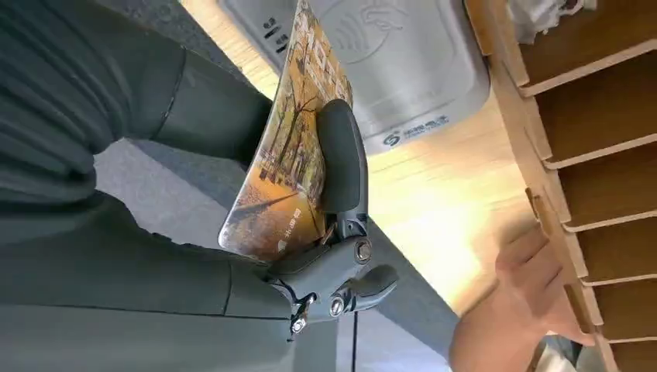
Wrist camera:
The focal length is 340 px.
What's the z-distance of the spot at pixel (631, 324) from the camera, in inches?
5.1 inches
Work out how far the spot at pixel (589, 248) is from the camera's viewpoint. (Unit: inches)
5.1 inches
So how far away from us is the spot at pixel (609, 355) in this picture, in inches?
5.5 inches
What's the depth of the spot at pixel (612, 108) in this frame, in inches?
4.2 inches
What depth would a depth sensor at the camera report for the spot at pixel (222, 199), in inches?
64.1 inches
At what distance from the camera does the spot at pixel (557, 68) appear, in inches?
3.7 inches
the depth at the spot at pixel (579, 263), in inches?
4.8 inches
